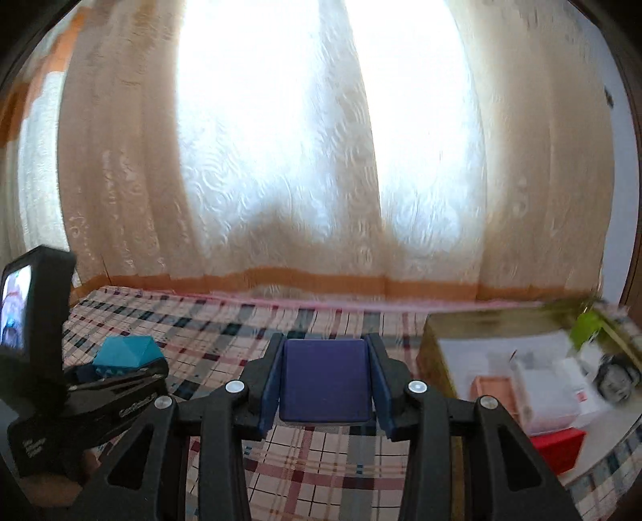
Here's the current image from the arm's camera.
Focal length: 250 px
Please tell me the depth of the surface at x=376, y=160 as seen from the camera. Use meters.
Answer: 0.263 m
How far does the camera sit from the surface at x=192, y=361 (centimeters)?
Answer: 23.2 cm
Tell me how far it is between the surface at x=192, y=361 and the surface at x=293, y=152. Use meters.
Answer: 0.277 m
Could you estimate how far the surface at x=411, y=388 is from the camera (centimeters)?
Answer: 7.3 cm
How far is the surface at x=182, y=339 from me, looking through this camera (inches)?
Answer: 10.5 in
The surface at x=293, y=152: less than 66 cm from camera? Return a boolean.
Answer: True
